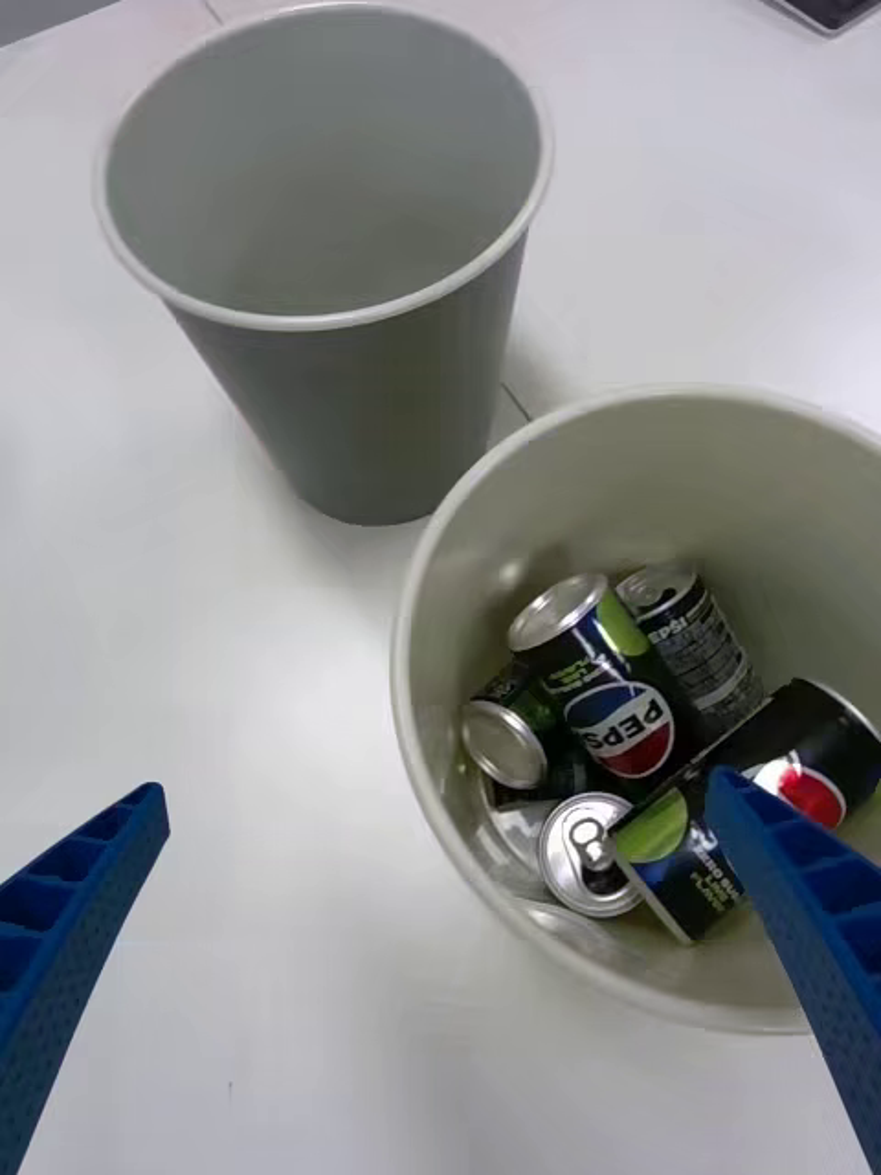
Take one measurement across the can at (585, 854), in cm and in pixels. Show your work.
Actual span ≈ 5.0 cm
Edge pixels: (579, 798), (593, 916)
Apparent span = √((593 - 579)² + (916 - 798)²) = 119 px
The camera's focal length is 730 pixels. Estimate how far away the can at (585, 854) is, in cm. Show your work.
Distance from the camera = focal length · actual span / apparent span = 730 · 5.0 / 119 = 30.7 cm
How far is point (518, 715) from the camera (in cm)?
33.4
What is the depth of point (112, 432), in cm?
54.2
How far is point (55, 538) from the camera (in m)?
0.511
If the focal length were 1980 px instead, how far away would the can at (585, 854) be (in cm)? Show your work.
Distance from the camera = focal length · actual span / apparent span = 1980 · 5.0 / 119 = 83.2 cm
